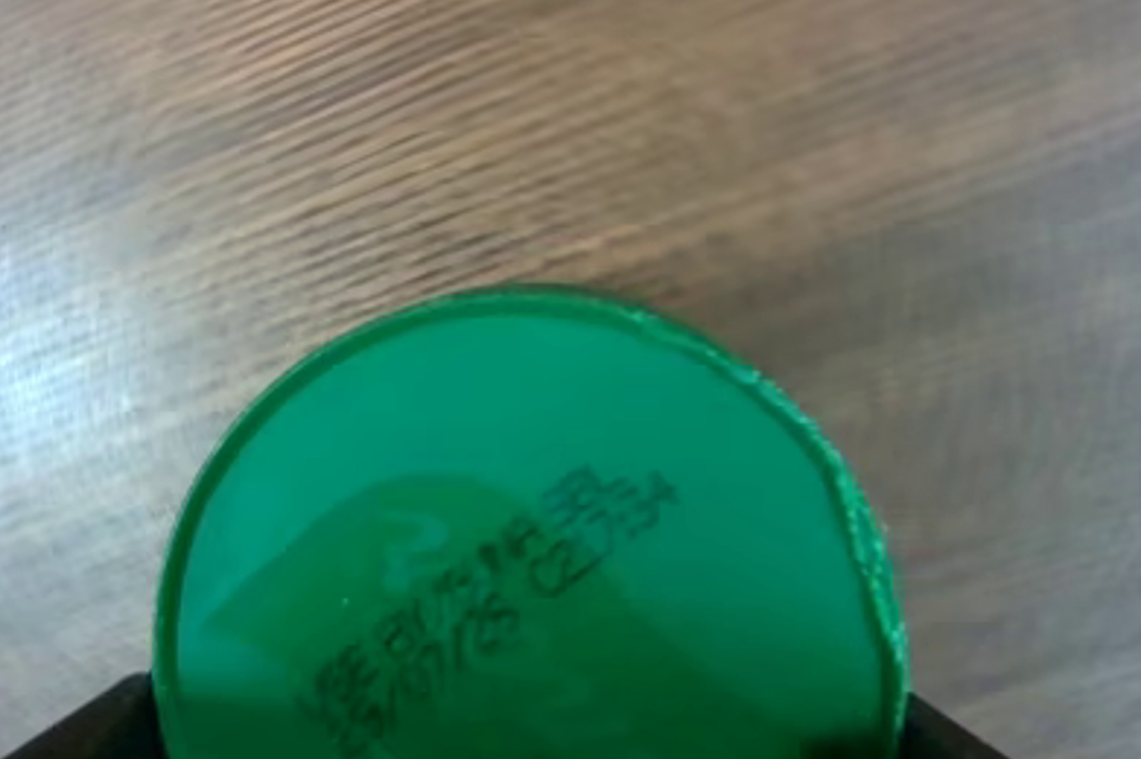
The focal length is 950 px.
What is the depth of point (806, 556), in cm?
7.8
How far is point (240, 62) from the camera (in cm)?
16.4
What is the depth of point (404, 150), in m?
0.163
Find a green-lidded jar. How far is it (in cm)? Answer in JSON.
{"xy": [535, 652], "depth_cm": 8.0}
